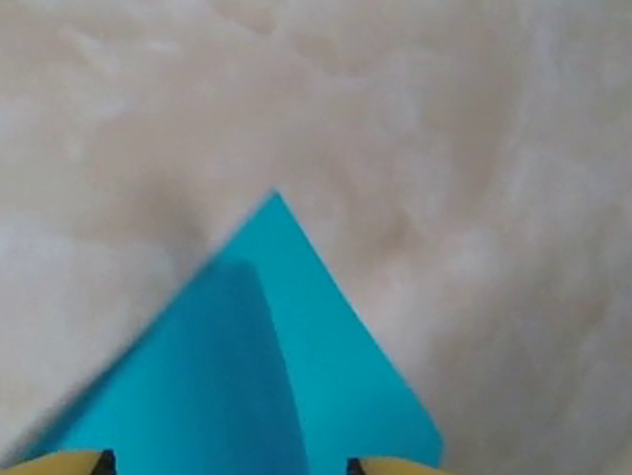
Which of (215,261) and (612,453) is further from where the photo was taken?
(612,453)

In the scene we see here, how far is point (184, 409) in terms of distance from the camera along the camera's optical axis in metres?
0.189

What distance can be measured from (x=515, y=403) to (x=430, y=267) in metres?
0.070

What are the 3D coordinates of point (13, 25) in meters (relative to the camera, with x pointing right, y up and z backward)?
(-0.058, 0.041, -0.150)

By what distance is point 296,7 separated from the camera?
19.6cm

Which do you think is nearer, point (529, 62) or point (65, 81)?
point (65, 81)

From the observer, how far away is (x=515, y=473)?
0.948 ft

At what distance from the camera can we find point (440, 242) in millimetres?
246

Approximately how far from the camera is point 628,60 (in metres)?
0.305

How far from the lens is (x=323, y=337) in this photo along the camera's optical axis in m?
0.217

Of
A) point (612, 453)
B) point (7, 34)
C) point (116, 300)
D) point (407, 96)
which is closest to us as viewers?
point (7, 34)

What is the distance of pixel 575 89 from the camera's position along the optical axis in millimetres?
284

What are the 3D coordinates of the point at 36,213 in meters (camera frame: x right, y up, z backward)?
(-0.056, 0.005, -0.158)

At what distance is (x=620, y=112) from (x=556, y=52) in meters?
0.047

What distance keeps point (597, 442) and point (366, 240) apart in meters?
0.157

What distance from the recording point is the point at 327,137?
20.9cm

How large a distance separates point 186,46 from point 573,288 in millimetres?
181

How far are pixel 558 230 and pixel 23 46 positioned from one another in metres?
0.198

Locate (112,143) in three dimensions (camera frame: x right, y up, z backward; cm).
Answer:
(-4.3, 2.0, -16.8)

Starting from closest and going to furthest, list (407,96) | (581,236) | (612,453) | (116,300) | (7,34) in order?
(7,34) → (116,300) → (407,96) → (581,236) → (612,453)

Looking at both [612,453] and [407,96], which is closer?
[407,96]

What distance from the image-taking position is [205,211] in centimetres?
18.6

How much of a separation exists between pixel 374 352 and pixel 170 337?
2.75 inches
